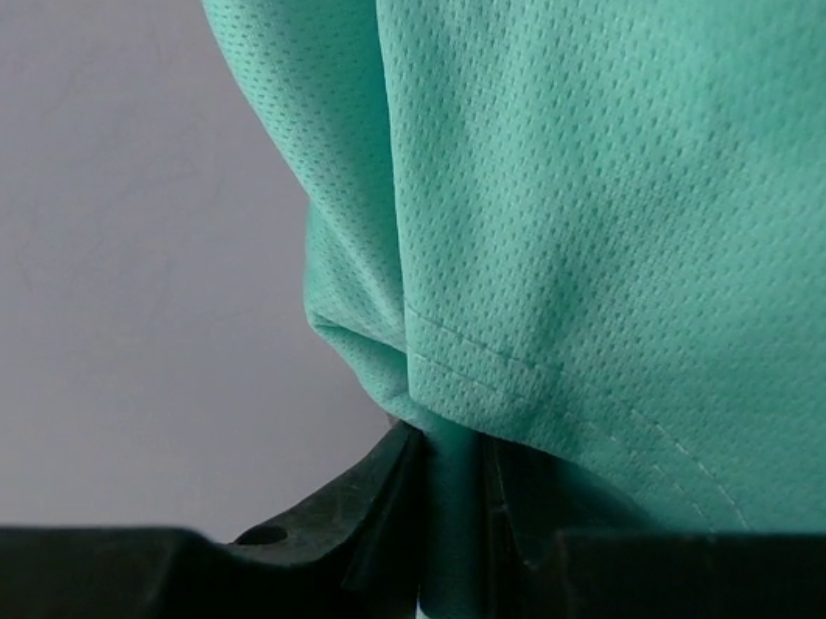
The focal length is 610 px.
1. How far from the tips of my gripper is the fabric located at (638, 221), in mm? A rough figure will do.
81
